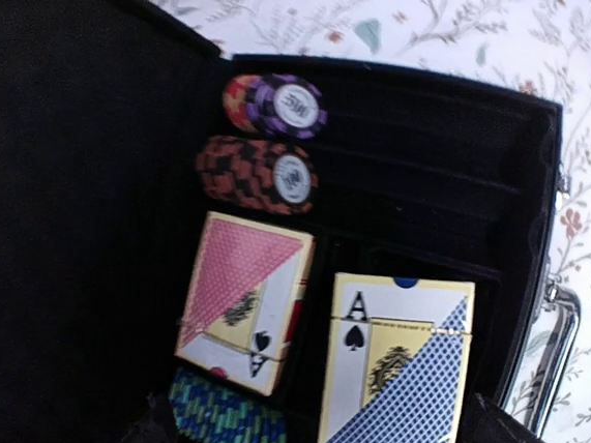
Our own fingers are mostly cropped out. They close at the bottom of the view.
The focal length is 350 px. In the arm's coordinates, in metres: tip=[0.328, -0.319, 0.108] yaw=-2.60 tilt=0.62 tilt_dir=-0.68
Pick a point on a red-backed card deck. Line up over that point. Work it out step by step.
Red-backed card deck: at (246, 289)
Spot straight below the gripper: (353, 373)
Offset right in the image ≈ -0.060 m
Offset up in the image ≈ 0.040 m
Image right, in the arm's axes = (cos(yaw), sin(yaw)) = (cos(-2.60), sin(-2.60)) = (-0.857, -0.516)
Image up, in the arm's axes = (-sin(yaw), cos(yaw)) = (0.516, -0.857)
Move = offset right × image right + offset up × image up = -0.060 × (-0.857, -0.516) + 0.040 × (0.516, -0.857) = (0.072, -0.003) m
Goal = tip + move = (0.328, -0.319) + (0.072, -0.003) = (0.400, -0.322) m
Length of the move = √(0.072² + (-0.003)²) = 0.072 m
Lined up before the move (within 0.02 m)? 0.072 ≥ 0.02, so no
